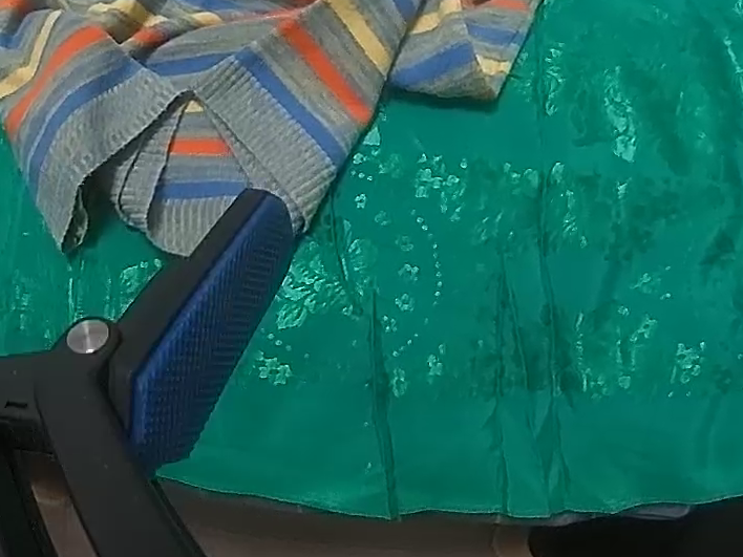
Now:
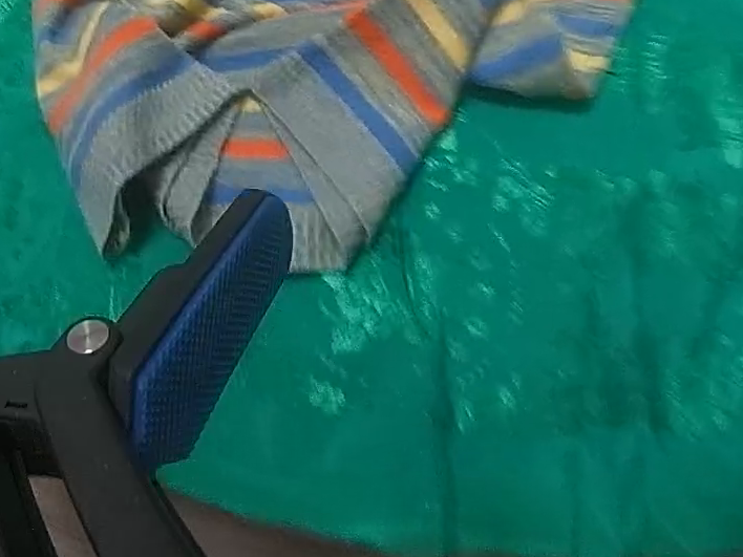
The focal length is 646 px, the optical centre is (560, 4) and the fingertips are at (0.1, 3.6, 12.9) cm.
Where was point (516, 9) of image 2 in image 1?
[432, 20]
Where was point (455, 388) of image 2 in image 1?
[389, 359]
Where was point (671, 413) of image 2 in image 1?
[580, 377]
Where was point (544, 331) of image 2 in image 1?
[465, 306]
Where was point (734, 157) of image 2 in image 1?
[624, 152]
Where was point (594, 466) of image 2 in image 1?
[515, 427]
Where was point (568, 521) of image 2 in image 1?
[497, 479]
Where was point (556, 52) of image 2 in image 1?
[468, 59]
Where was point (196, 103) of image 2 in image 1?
[144, 105]
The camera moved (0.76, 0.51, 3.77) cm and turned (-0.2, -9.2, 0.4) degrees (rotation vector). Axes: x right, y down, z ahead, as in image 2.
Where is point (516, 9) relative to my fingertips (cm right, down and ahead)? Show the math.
In image 1: (432, 20)
Lens distortion: too large to triangulate
Depth by eye ≈ 33.5 cm
Right of the camera = (x - centre x) * depth / focal length = (516 - 560) * 33.5 / 646 = -2.3 cm
Down from the camera = (y - centre y) * depth / focal length = (9 - 4) * 33.5 / 646 = 0.3 cm
From the fingertips = (right, down, depth) - fingertips = (-2.3, 0.3, 33.5) - (0.1, 3.6, 12.9) = (-2.4, -3.3, 20.6) cm
Between the fingers? no
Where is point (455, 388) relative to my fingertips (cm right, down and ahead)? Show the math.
In image 1: (389, 359)
Lens distortion: too large to triangulate
Depth by eye ≈ 21.9 cm
Right of the camera ≈ -4.2 cm
Down from the camera ≈ 15.1 cm
From the fingertips = (right, down, depth) - fingertips = (-4.2, 15.1, 21.9) - (0.1, 3.6, 12.9) = (-4.3, 11.5, 9.0) cm
Between the fingers? no
